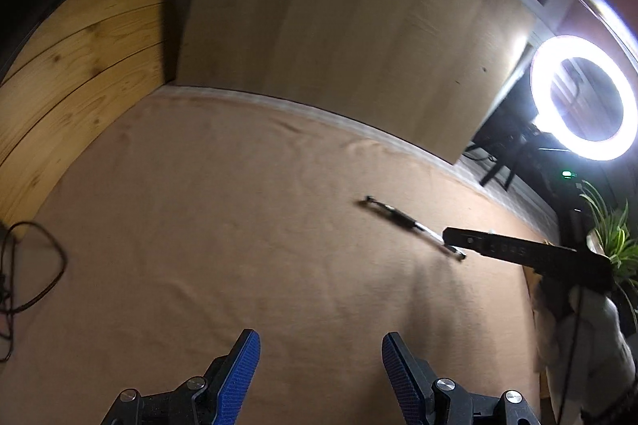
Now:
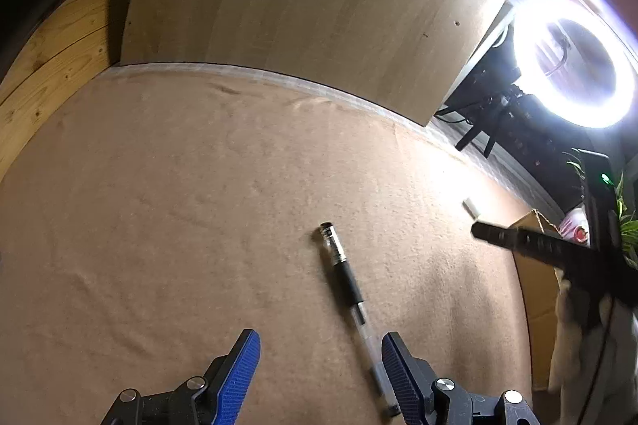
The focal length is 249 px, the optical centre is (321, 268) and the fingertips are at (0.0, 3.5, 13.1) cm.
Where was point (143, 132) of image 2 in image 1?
[220, 161]
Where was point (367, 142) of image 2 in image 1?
[409, 184]
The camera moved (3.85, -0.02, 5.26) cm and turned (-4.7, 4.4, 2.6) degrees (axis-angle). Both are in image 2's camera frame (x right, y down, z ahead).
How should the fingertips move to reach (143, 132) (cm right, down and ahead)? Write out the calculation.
Match in image 1: (220, 161)
Lens distortion: too large to triangulate
Depth by eye ≈ 16.6 cm
Right of the camera ≈ -17.1 cm
Down from the camera ≈ -13.0 cm
From the fingertips = (right, down, depth) - fingertips = (-17.1, -13.0, 16.6) - (0.0, 3.5, 13.1) = (-17.1, -16.5, 3.5) cm
Between the fingers? no
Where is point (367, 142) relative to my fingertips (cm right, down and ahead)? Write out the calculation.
Match in image 1: (409, 184)
Lens distortion: too large to triangulate
Depth by eye ≈ 26.0 cm
Right of the camera ≈ 5.3 cm
Down from the camera ≈ -14.6 cm
From the fingertips = (right, down, depth) - fingertips = (5.3, -14.6, 26.0) - (0.0, 3.5, 13.1) = (5.3, -18.1, 12.9) cm
Between the fingers? no
